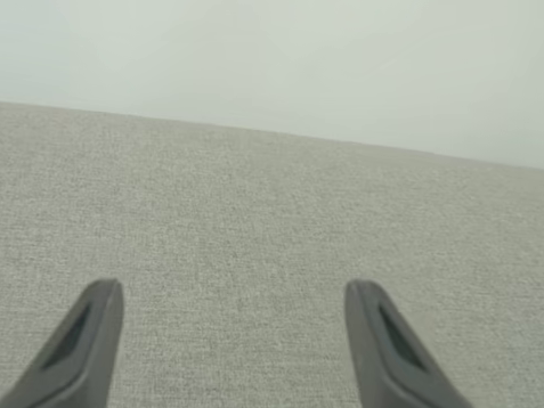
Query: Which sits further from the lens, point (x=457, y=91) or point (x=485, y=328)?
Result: point (x=457, y=91)
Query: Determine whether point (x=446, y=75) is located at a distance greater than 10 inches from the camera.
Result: yep
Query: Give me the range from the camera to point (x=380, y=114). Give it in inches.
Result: 25.0
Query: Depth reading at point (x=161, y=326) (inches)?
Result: 9.1
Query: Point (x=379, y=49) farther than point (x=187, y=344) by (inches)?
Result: 14.8
